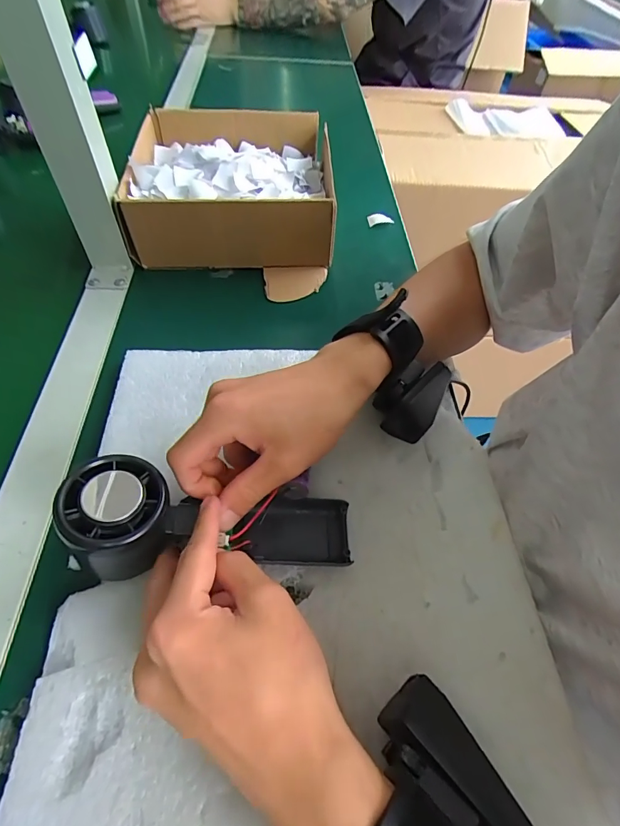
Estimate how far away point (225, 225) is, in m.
0.434
